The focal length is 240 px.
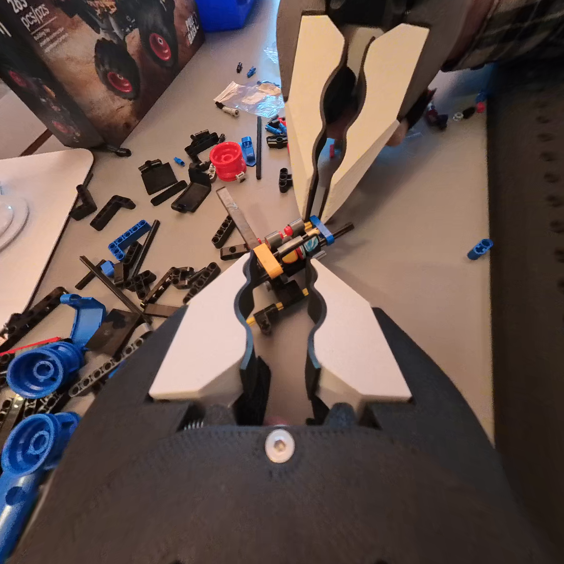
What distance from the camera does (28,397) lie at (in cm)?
14.7

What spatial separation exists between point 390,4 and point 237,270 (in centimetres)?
15.1

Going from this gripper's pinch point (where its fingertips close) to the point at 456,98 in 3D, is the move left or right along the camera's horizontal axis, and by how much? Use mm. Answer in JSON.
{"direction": "right", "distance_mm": 178}

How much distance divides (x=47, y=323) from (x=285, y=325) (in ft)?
0.635

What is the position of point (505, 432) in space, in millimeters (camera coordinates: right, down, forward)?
(114, 77, 121)

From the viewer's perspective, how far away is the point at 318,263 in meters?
0.121

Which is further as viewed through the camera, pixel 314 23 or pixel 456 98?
pixel 456 98

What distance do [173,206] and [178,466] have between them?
0.699ft

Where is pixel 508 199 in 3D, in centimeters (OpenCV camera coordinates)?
(16.3, -6.0, 17.1)

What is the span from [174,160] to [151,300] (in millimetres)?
166

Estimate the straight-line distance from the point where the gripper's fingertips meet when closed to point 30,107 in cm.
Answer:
32.5

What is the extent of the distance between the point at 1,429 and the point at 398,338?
0.244m

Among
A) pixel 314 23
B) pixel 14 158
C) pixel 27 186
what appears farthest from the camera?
pixel 14 158

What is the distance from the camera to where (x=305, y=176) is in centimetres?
13.5

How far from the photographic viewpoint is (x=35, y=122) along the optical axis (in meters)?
0.332

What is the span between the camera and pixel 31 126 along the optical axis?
330 millimetres

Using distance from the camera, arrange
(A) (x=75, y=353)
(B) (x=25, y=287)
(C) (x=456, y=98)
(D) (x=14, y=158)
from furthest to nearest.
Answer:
(D) (x=14, y=158) > (C) (x=456, y=98) > (B) (x=25, y=287) > (A) (x=75, y=353)

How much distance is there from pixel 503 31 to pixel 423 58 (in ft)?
0.387

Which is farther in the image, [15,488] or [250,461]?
[15,488]

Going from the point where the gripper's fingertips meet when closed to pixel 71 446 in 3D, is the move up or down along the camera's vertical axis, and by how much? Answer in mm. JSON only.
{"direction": "down", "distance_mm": 52}

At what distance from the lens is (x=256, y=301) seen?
6.96 inches

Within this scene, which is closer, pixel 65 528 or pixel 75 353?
pixel 65 528

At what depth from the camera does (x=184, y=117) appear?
290 mm

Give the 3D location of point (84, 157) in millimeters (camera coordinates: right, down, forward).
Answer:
(-231, -146, 276)

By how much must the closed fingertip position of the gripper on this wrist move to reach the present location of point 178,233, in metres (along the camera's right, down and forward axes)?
(-0.094, -0.029, 0.062)

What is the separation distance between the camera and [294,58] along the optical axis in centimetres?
12.7

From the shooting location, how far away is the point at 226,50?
0.351 meters
